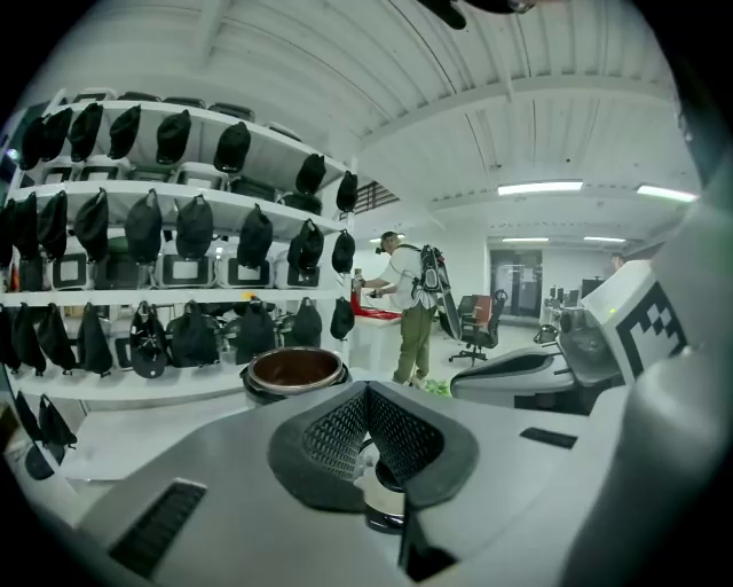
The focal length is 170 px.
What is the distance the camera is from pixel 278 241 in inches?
51.37

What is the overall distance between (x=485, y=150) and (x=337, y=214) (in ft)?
7.321

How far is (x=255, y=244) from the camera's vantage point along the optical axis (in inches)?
24.62

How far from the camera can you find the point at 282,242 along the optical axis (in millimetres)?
1330

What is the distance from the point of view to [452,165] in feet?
6.700

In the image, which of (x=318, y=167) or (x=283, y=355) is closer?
(x=283, y=355)

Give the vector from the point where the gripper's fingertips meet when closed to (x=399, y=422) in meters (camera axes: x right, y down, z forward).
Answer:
(0.008, 0.006, -0.040)

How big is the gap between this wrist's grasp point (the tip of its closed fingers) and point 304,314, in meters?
0.793

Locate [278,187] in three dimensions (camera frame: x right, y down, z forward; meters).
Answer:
(-0.698, -0.876, 1.186)

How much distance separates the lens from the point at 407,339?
61.67 inches

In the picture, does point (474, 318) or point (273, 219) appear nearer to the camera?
point (273, 219)

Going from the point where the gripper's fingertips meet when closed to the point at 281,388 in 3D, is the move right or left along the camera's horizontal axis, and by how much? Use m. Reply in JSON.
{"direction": "left", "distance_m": 0.162}

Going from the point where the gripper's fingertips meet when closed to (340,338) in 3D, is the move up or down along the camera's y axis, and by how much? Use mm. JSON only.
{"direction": "down", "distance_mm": 222}

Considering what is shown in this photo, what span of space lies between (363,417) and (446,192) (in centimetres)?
370.2

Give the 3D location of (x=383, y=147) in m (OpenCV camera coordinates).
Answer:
(0.235, -1.938, 1.852)

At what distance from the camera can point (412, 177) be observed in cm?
247.1

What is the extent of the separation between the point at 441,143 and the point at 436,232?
2.778 m

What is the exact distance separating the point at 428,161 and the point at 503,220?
9.285ft

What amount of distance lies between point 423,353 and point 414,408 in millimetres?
1819

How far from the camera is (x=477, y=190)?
100.78 inches

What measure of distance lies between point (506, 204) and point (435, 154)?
205.2cm

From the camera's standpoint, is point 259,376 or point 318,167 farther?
point 318,167

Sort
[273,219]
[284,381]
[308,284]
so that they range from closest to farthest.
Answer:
[284,381]
[273,219]
[308,284]

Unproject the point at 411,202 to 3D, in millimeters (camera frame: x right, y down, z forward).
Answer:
(861, -1722, 2918)

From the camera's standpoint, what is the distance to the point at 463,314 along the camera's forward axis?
3389 millimetres

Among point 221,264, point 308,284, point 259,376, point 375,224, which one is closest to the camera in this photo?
point 259,376

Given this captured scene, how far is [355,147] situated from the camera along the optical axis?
5.569 feet
